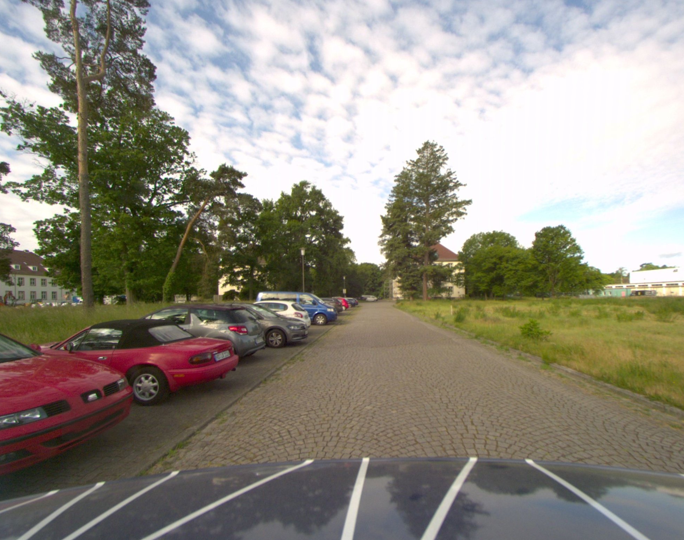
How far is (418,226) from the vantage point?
2140 inches

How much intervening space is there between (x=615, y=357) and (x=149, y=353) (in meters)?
9.94

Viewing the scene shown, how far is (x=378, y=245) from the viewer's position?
63960mm

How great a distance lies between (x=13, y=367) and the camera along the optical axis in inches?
152

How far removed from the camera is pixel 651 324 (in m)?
13.7

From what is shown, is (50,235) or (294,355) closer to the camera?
(294,355)

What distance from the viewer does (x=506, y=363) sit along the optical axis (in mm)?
7645

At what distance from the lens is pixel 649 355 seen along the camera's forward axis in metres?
7.08

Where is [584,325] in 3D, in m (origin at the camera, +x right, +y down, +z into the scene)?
(10.92, 2.47, 13.28)

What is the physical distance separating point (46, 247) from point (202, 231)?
35007 mm

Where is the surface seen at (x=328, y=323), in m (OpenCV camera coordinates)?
(-0.78, 3.34, 19.70)

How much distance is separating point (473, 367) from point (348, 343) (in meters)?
5.09

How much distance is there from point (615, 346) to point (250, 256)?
4886 cm

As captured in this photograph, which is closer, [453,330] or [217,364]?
[217,364]

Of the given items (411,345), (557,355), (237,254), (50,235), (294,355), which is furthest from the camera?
(50,235)

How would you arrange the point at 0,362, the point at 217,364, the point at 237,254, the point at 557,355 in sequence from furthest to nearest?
1. the point at 237,254
2. the point at 557,355
3. the point at 217,364
4. the point at 0,362

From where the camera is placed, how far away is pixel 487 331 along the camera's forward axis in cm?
1205

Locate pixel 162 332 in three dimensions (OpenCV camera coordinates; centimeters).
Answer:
(-314, 112, 580)

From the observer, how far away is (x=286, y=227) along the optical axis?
68.4 meters

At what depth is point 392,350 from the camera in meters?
9.57

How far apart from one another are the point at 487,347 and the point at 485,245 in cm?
7296

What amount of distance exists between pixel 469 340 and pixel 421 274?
48769mm
